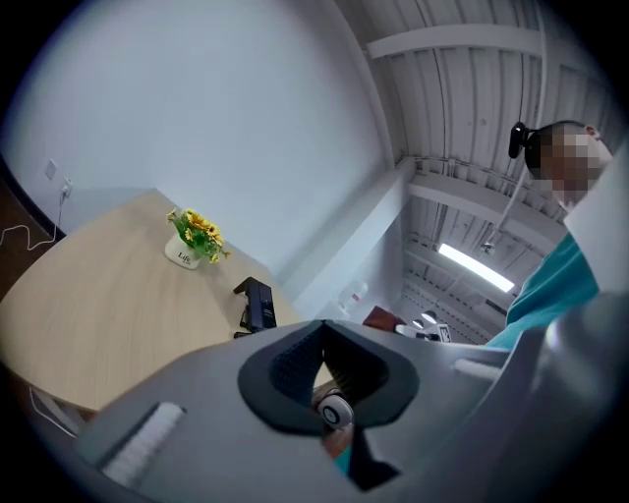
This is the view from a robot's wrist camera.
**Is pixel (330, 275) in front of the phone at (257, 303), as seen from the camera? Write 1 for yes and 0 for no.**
0

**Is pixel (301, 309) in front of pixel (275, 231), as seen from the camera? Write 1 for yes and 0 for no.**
0

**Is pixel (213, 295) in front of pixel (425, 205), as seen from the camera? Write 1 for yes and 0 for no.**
1

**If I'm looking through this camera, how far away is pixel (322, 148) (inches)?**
41.7 inches

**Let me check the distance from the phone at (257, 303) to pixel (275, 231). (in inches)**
31.4 inches

